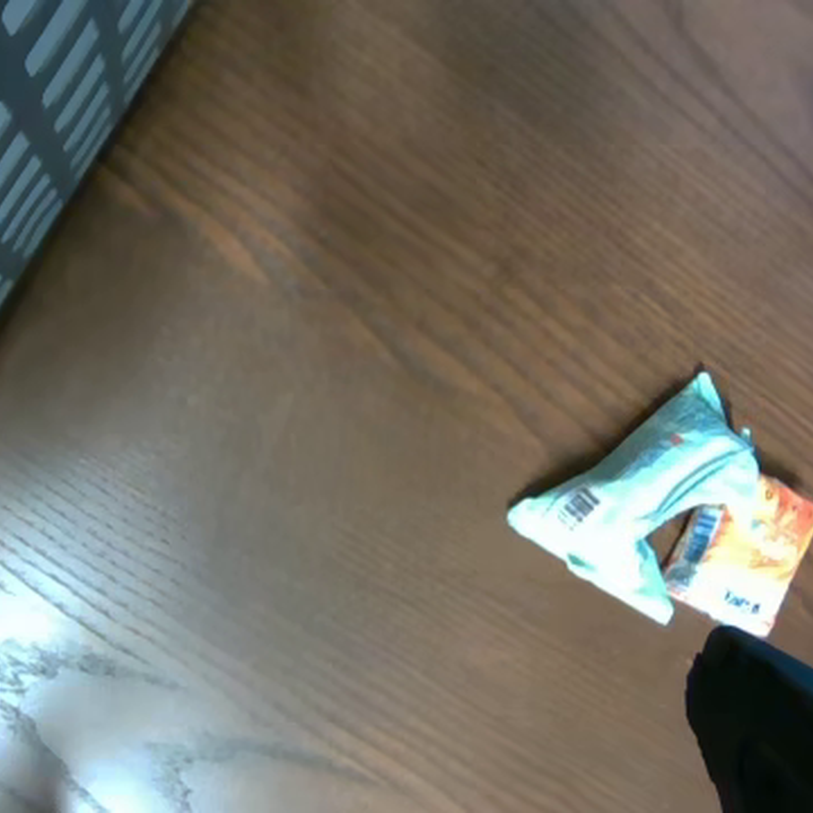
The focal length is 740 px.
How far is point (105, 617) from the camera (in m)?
0.339
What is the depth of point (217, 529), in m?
0.347
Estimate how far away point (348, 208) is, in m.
0.355
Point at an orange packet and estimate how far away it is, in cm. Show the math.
Position in the image: (735, 556)
Opposite edges: (709, 616), (776, 482)
Size in pixels = sqrt((776 - 709)^2 + (616 - 482)^2) = 150 px
Physical size ≈ 7.3 cm
Depth = focal length * physical size / size in pixels = 740 * 7.3 / 150 = 36.0 cm
